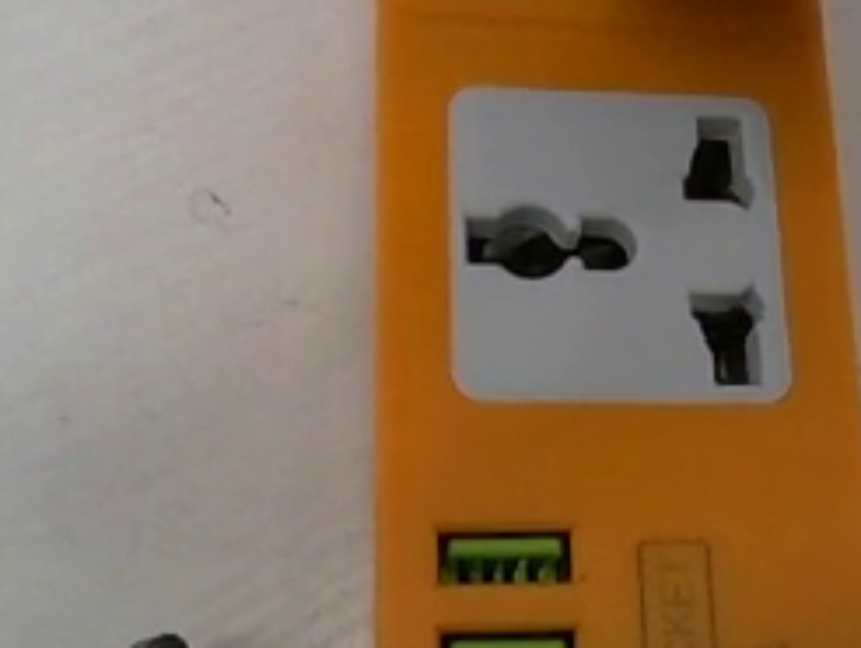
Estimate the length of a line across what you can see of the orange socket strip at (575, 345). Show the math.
True size ≈ 4.7 cm
Endpoints: (379, 348), (851, 342)
Size in the image = √((851 - 379)² + (348 - 342)²) = 472 px
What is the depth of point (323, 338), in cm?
16.5
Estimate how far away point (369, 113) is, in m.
0.17
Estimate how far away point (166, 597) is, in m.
0.15
